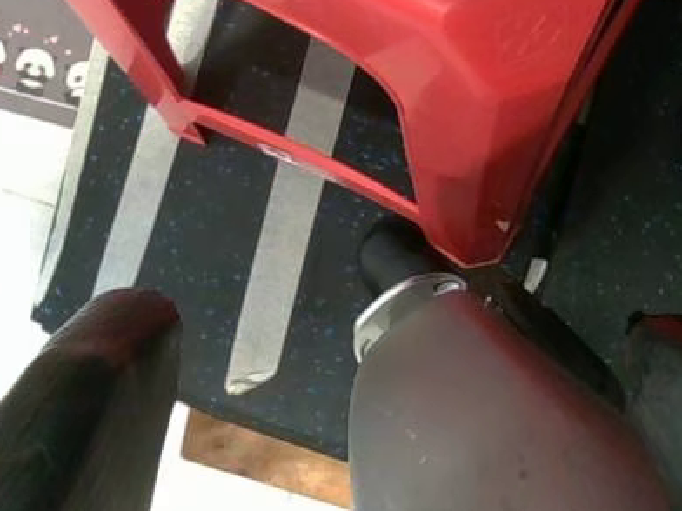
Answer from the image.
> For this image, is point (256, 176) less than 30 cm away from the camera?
no
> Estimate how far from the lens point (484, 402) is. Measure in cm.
It's about 16.5 cm away.
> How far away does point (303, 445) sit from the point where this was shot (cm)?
Looks like 69.1 cm.
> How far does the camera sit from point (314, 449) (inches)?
Looks like 27.0 in.
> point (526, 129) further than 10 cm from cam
yes
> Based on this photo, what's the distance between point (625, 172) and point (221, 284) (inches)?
Somewhere around 14.9 in.
